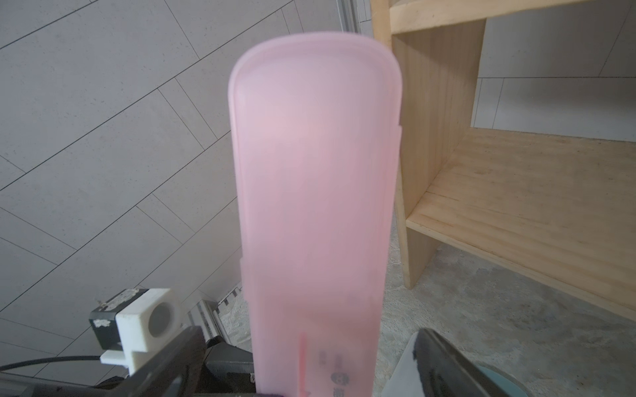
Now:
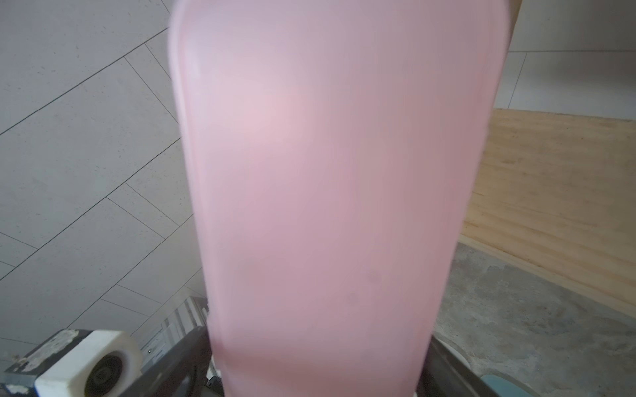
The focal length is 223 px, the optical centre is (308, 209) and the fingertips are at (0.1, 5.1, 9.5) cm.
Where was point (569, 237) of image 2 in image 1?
[526, 233]
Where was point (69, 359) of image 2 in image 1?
[136, 304]
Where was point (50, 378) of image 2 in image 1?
[126, 313]
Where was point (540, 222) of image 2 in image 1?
[503, 222]
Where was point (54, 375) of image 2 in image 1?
[128, 311]
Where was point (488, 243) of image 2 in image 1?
[460, 240]
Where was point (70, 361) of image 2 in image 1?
[138, 304]
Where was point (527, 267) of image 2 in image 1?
[492, 259]
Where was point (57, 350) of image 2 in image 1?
[126, 299]
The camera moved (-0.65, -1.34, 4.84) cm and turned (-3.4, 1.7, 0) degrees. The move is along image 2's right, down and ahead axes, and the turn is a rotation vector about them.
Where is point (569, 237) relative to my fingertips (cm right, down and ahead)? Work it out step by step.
In image 1: (526, 233)
Lens distortion: small
Without the rotation = (526, 233) rotated by (3.4, -1.7, 0) degrees = (512, 219)
Shift in x = 512 − 569 = -57 px
Pixels from centre = 512 − 308 = 204 px
Depth = (focal length × move right − pixels from centre × move ahead) / shift = (223 × (-0.65) − 204 × 4.84) / (-57) = (-144.95 − 987.36) / (-57) = -1132.31 / (-57) = 19.9 cm
Right of the camera ≈ 23.4 cm
Down from the camera ≈ 2.2 cm
From the fingertips = (right, down, depth) − fingertips = (23.4, 2.2, 19.9) − (0.1, 5.1, 9.5) = (23.3, -2.9, 10.4) cm
Between the fingers? no
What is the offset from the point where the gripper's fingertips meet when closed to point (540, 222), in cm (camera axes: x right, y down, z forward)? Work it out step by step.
In image 1: (503, 222)
Lens distortion: small
Without the rotation = (503, 222) rotated by (3.4, -1.7, 0) degrees = (491, 209)
Shift in x = 491 − 540 = -49 px
Pixels from centre = 491 − 308 = 183 px
Depth = (focal length × move right − pixels from centre × move ahead) / shift = (223 × (-0.65) − 183 × 4.84) / (-49) = (-144.95 − 885.72) / (-49) = -1030.67 / (-49) = 21.0 cm
Right of the camera = (x − centre x) × depth / focal length = (540 − 308) × 21.0 / 223 = 21.8 cm
Down from the camera = (y − centre y) × depth / focal length = (222 − 209) × 21.0 / 223 = 1.2 cm
From the fingertips = (right, down, depth) − fingertips = (21.8, 1.2, 21.0) − (0.1, 5.1, 9.5) = (21.7, -3.9, 11.5) cm
Between the fingers? no
